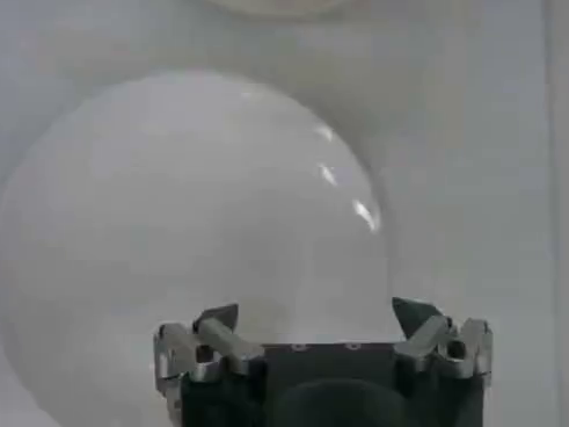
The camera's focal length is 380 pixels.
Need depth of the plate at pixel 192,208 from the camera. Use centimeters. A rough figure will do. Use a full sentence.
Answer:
The distance between the lens and the plate at pixel 192,208 is 33 centimeters.
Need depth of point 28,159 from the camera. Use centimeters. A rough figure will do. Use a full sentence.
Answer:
The distance between the lens and point 28,159 is 29 centimeters.
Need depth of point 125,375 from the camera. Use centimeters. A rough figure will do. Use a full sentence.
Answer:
The distance between the lens and point 125,375 is 30 centimeters.
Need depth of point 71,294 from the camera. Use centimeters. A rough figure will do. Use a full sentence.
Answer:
The distance between the lens and point 71,294 is 30 centimeters.
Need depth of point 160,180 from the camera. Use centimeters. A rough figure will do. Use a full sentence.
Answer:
The distance between the lens and point 160,180 is 32 centimeters.
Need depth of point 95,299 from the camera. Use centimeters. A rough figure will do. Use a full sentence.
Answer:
The distance between the lens and point 95,299 is 31 centimeters.
